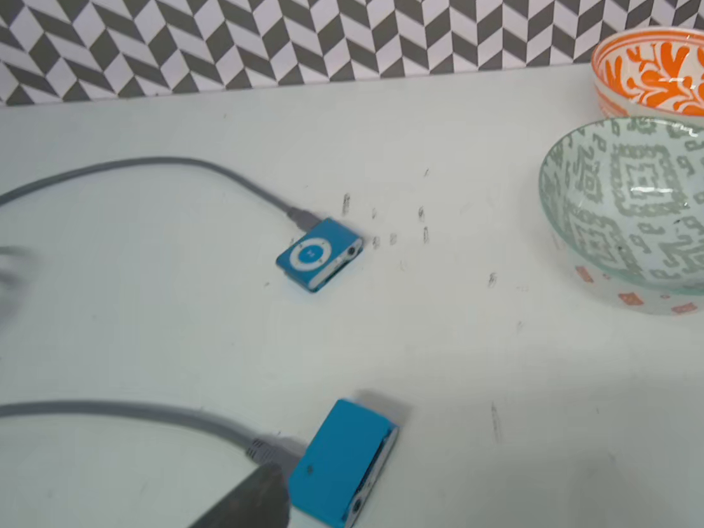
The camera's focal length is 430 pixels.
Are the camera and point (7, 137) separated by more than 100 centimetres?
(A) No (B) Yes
A
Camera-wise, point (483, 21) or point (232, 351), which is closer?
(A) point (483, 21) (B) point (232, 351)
B
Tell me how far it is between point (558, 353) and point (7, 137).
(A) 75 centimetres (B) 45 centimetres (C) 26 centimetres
B
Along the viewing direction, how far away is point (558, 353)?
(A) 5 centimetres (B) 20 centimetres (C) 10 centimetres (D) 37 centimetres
B
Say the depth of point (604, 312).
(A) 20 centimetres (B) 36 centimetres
A
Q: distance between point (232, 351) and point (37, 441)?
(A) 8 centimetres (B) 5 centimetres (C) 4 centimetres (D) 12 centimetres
A
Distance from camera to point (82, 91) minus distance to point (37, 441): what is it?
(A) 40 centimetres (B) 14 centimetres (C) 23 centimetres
C
